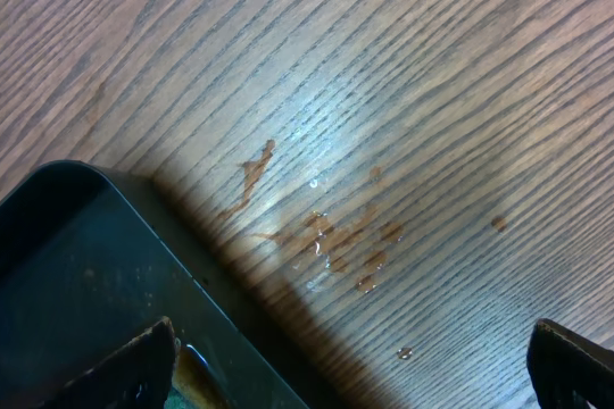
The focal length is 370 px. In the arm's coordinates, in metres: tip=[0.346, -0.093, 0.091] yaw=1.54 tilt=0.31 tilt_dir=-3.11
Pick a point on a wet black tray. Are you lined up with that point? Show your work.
Wet black tray: at (101, 266)
Where the gripper would land: (355, 247)
Error right in the image ≈ -0.136 m
Error up in the image ≈ -0.012 m
Image right, in the arm's axes = (cos(yaw), sin(yaw)) = (cos(1.54), sin(1.54)) = (0.031, 1.000)
Image up, in the arm's axes = (-sin(yaw), cos(yaw)) = (-1.000, 0.031)
Move = error right × image right + error up × image up = -0.136 × (0.031, 1.000) + (-0.012) × (-1.000, 0.031) = (0.008, -0.136) m
Goal = tip + move = (0.346, -0.093) + (0.008, -0.136) = (0.354, -0.229) m
Length of the move = √(0.008² + (-0.136)²) = 0.136 m
Lined up (within 0.02 m)? 0.136 ≥ 0.02, so no
